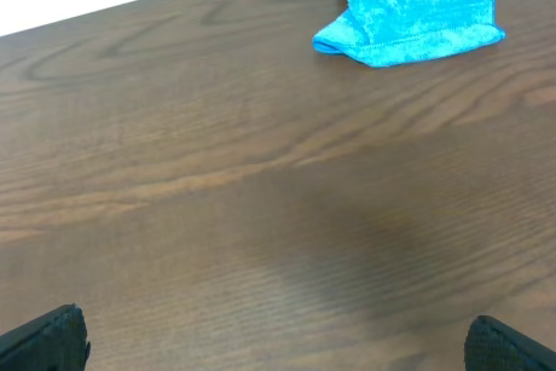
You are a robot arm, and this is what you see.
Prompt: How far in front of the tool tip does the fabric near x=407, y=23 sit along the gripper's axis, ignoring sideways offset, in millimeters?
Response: 386

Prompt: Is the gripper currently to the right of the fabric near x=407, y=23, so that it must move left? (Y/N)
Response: N

